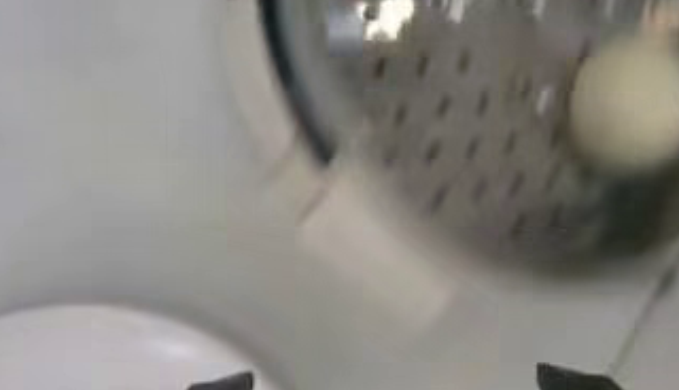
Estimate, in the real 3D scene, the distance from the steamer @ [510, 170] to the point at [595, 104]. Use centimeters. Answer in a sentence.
That's roughly 6.0 cm.

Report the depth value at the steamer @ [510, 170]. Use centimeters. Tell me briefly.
Around 38.3 cm.

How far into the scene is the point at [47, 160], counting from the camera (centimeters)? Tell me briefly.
Roughly 43.7 cm.

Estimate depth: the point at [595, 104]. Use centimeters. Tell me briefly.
Depth: 38.3 cm.

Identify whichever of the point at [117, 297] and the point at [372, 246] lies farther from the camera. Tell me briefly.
The point at [117, 297], I'd say.

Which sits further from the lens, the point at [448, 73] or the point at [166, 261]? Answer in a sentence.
The point at [166, 261] is further.

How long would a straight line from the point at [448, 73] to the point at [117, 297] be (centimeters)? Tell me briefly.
Roughly 25.5 cm in a straight line.

